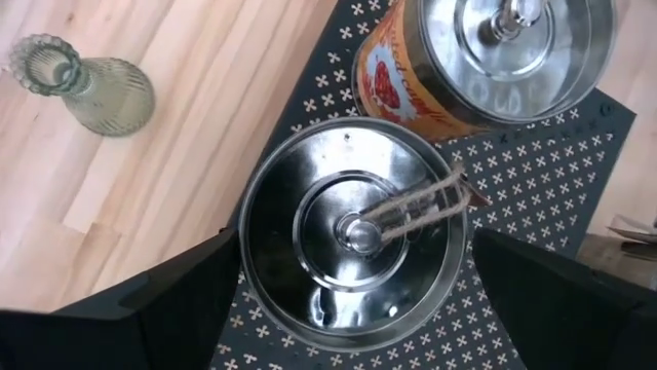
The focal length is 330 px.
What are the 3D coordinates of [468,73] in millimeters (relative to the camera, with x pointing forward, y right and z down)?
(116, 48, -40)

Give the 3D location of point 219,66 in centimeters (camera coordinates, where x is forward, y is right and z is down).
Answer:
(31.4, -10.6, -11.6)

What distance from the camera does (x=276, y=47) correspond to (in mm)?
322

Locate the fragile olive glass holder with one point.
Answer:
(88,87)

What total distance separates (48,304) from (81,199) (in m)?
0.097

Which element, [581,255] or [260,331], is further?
[581,255]

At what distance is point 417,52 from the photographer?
0.115m

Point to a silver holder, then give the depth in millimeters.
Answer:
(353, 231), 106 millimeters

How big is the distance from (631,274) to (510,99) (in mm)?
315

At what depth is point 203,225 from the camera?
31.4 centimetres

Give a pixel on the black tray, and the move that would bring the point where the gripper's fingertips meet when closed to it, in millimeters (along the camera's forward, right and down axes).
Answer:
[534,176], offset (109, 125, -27)

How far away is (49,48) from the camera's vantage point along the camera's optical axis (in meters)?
0.213

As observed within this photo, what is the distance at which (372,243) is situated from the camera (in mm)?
106

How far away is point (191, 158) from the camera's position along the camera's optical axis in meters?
0.311

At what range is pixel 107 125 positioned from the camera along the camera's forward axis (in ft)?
0.928

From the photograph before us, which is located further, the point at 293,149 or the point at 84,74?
the point at 84,74

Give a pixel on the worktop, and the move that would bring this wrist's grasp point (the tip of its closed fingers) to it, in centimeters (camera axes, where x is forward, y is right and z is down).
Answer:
(205, 122), offset (20.3, -12.8, -8.1)

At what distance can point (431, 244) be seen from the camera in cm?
11.5

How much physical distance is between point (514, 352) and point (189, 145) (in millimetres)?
309

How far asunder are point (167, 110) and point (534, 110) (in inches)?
11.65

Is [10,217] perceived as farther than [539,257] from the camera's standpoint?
Yes
